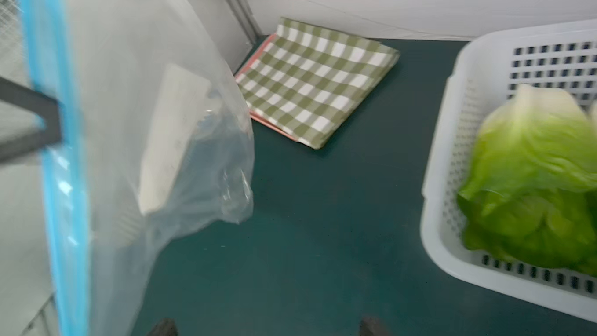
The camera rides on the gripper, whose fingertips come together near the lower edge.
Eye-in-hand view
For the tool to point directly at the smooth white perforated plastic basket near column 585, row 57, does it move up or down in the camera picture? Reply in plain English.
Looks like up.
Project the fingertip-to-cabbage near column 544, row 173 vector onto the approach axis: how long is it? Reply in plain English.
14.5 cm.
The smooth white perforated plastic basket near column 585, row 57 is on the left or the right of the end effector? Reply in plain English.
Should be right.
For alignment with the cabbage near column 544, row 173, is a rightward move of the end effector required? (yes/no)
Yes.
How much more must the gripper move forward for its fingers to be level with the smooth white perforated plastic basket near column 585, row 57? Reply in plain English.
27.9 cm.
